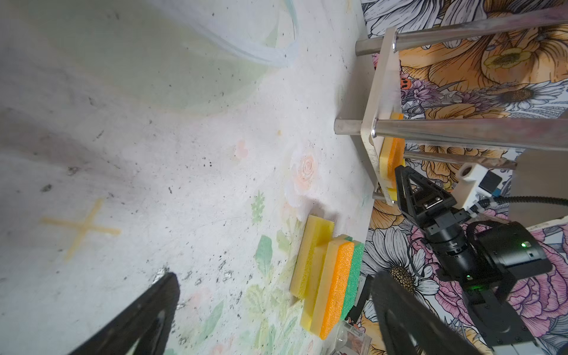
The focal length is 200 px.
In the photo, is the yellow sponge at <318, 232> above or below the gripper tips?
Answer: above
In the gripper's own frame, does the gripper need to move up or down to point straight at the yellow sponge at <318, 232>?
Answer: down
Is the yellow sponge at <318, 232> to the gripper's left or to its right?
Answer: right
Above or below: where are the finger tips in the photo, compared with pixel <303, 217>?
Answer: below
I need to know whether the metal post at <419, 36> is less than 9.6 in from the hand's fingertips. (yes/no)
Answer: no
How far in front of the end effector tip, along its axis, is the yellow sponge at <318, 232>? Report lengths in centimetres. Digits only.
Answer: 17.2
